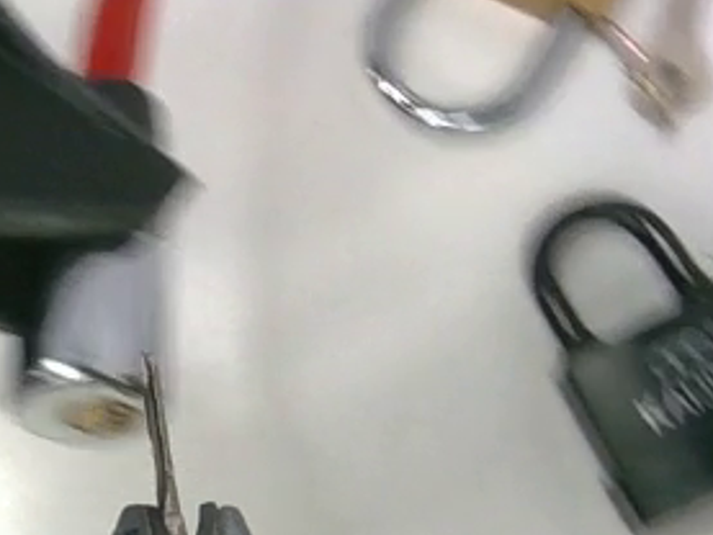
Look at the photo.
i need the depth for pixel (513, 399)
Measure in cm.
32 centimeters
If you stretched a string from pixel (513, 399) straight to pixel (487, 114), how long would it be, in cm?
8 centimeters
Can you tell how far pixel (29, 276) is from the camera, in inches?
7 inches
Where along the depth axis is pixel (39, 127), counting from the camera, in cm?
16 centimeters
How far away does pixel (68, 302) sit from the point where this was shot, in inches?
6 inches
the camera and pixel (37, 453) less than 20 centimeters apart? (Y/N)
N
